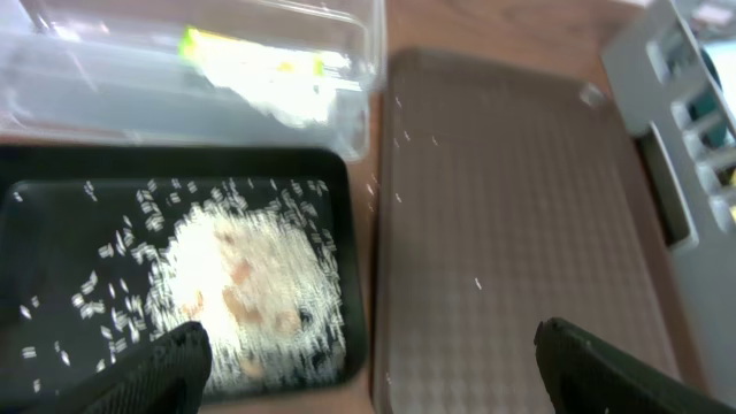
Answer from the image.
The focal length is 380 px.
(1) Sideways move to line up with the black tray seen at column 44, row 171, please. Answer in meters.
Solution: Maybe 0.253 m left.
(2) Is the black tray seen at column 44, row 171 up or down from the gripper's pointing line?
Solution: Move down.
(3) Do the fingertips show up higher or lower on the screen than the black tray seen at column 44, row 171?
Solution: The fingertips are lower in the camera image.
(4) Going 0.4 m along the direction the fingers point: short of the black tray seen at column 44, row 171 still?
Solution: No.
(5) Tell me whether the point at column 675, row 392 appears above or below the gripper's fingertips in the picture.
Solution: In the picture, the point at column 675, row 392 is below the gripper's fingertips.
